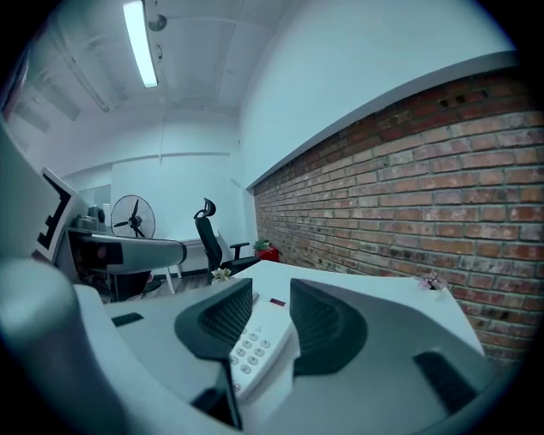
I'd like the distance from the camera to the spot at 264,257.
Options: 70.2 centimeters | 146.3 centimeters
146.3 centimeters

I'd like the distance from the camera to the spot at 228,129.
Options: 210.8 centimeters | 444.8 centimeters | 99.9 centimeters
210.8 centimeters

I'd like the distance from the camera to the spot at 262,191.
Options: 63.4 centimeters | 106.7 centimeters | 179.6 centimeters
179.6 centimeters

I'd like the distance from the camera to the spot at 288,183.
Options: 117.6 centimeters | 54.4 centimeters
117.6 centimeters

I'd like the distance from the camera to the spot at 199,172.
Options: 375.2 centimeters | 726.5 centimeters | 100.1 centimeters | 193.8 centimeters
193.8 centimeters

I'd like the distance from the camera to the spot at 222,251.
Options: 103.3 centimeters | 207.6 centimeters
207.6 centimeters

